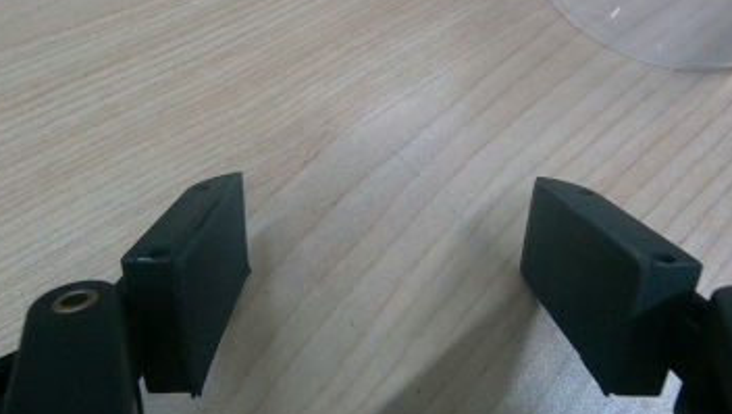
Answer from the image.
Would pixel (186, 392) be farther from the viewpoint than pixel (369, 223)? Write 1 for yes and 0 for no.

0

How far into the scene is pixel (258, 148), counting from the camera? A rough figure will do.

12 centimetres.

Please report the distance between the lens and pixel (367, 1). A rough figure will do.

15 centimetres.

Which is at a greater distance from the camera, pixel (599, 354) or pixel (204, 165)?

Pixel (204, 165).

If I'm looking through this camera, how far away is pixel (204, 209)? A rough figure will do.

8 centimetres.

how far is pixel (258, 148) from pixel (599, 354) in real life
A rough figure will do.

9 centimetres.

